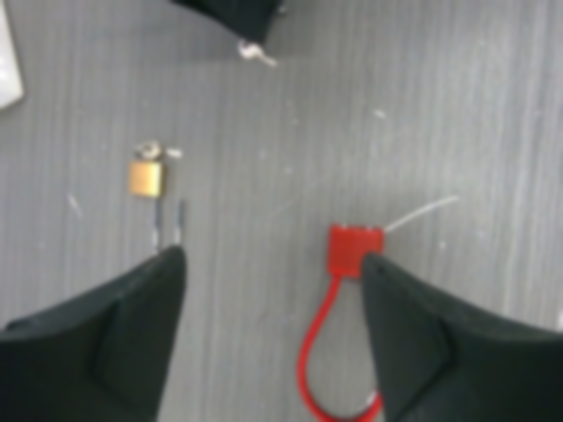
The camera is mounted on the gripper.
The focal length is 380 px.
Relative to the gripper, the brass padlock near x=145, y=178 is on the left.
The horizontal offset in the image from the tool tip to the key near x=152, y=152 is 9.6 cm left.
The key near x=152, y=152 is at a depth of 30.1 cm.
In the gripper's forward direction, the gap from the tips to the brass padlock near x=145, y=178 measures 13.0 cm.
